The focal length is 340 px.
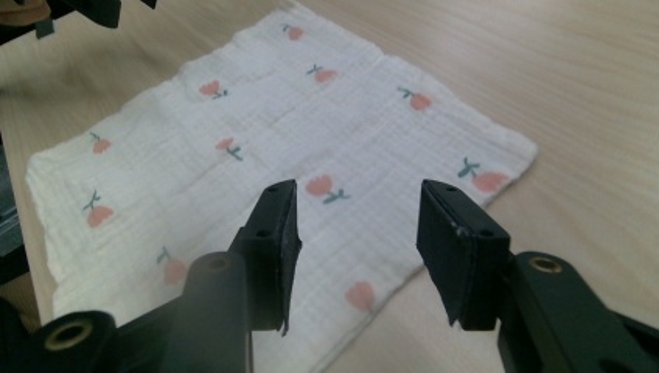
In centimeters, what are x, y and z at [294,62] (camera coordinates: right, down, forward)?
(-3.0, -10.6, 29.0)

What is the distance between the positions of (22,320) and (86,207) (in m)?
0.130

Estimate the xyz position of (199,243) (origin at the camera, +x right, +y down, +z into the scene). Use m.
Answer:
(-0.078, 0.034, 0.202)

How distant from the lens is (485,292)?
7.2cm

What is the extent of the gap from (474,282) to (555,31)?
27.6 centimetres

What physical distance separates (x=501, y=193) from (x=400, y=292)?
0.082 meters

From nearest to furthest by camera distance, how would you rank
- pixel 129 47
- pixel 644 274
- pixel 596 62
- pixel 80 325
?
1. pixel 80 325
2. pixel 644 274
3. pixel 596 62
4. pixel 129 47

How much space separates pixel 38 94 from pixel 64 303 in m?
0.250

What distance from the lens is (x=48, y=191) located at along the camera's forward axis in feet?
0.818

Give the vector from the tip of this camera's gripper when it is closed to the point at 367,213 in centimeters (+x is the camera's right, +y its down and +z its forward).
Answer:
(1.3, 0.9, 8.3)

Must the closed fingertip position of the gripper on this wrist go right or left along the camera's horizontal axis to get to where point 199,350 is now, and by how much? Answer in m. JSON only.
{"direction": "left", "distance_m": 0.028}

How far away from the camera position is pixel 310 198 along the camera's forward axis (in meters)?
0.208

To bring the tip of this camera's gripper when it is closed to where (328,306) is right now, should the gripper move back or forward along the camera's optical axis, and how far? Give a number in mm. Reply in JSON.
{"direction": "forward", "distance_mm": 57}

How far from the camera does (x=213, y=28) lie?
1.133ft

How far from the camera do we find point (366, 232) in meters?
0.189

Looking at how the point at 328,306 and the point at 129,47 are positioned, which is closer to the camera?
the point at 328,306

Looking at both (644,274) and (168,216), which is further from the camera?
(168,216)

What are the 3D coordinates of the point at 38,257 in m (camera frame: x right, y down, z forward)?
(-0.188, 0.046, 0.217)

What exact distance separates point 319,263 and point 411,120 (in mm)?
117

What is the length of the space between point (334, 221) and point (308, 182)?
0.110ft

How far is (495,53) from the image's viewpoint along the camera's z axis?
0.842ft

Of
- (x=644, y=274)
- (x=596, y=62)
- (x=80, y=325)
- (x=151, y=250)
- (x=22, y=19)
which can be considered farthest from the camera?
(x=22, y=19)

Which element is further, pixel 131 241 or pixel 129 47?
pixel 129 47

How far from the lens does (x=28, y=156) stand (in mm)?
278

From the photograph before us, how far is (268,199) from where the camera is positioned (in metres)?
0.088

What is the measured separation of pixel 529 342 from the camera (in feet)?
0.204

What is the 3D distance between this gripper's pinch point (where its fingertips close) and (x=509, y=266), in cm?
5.2
